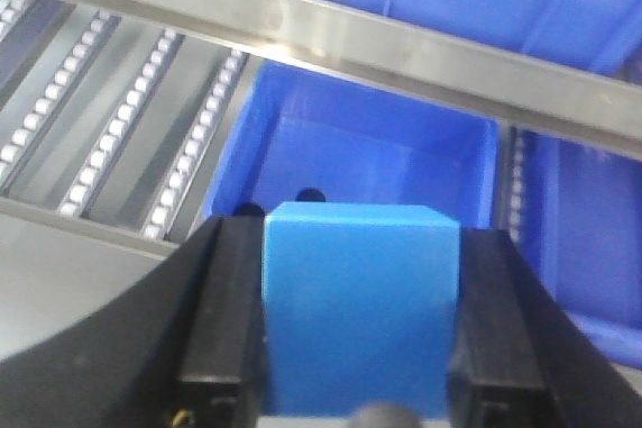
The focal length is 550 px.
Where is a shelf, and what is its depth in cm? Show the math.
Position in the image: (370, 43)
Opposite edges: (350, 78), (368, 13)
Size in the image = √((368 - 350)² + (78 - 13)²) = 67 px
True size ≈ 6.9 cm
Distance from the camera = focal length · true size / size in the image = 550 · 6.9 / 67 = 56.6 cm
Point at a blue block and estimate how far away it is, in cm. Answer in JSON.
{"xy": [359, 325], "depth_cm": 9.8}
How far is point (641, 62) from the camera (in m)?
0.585
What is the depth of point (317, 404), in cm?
10.2
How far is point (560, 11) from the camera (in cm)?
49.4
